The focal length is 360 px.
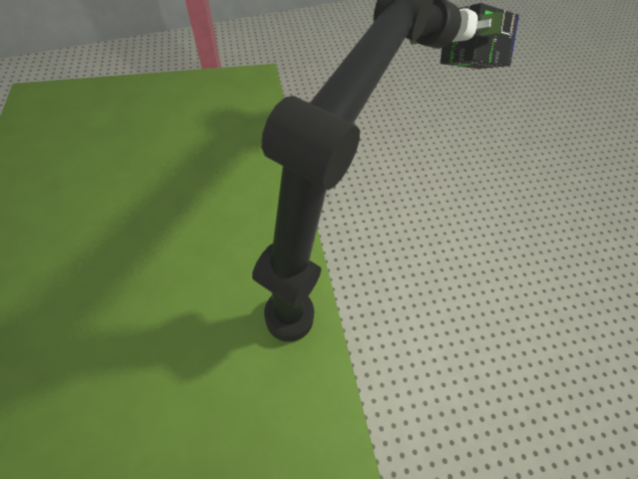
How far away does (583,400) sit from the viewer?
1.148 metres

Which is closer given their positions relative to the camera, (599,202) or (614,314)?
(614,314)

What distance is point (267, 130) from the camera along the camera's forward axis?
26.9cm

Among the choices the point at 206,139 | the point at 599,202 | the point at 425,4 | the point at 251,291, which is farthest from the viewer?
the point at 599,202

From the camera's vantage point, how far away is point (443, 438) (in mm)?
1071

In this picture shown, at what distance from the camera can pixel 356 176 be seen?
1616 mm

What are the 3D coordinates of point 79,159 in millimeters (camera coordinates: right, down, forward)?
(-451, -151, 675)

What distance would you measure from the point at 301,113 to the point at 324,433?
0.386 m

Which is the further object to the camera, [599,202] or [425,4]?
[599,202]

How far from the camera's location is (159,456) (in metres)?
0.430

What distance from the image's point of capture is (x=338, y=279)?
133.5cm

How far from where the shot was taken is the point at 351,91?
0.305 m

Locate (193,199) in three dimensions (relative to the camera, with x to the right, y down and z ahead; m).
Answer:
(-0.223, -0.072, 0.638)

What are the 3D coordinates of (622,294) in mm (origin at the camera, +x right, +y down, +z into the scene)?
(1151, 210, 1360)

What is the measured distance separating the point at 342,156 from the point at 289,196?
58 mm

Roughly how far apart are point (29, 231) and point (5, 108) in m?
0.345

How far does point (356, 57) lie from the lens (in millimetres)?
338

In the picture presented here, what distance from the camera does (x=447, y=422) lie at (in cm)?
109.5

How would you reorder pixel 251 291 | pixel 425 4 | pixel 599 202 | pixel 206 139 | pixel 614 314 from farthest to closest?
pixel 599 202, pixel 614 314, pixel 206 139, pixel 251 291, pixel 425 4

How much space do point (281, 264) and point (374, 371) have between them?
92.1cm

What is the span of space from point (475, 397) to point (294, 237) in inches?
42.55

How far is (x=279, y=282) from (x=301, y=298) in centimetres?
3.5
